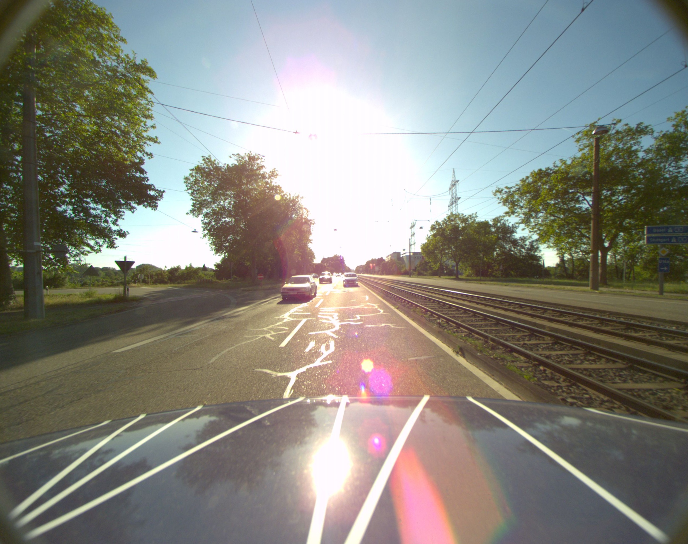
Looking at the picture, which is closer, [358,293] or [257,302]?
[257,302]

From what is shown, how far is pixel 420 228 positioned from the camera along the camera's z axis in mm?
38087

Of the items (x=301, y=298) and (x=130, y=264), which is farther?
(x=130, y=264)

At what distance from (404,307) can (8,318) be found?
18288 mm

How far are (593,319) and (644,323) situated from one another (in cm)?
117

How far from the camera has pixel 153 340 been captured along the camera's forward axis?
6574 millimetres

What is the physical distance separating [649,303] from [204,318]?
69.1 ft

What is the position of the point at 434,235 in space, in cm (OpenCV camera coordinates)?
(1825, -797, 4923)

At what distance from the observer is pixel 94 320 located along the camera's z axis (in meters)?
10.6

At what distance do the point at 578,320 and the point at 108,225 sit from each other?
25.5m

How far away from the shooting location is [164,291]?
2673 cm

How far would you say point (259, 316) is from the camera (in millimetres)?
9607

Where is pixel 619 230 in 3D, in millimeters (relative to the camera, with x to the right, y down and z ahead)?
(24532, -3897, 21637)

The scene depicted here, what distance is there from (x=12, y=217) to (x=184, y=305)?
9.53 metres

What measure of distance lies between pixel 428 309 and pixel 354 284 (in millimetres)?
16916

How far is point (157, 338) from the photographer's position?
6.81 metres

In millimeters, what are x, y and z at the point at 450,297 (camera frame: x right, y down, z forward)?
(7004, 1482, 16071)

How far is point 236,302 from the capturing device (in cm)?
1478

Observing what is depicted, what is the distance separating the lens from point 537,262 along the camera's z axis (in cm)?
5870

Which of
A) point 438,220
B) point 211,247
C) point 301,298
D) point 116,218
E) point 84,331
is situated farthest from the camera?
point 438,220

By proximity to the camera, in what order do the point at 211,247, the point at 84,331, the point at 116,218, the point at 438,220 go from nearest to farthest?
the point at 84,331
the point at 116,218
the point at 211,247
the point at 438,220

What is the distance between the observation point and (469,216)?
5058cm

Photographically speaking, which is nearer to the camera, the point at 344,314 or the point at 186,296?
the point at 344,314
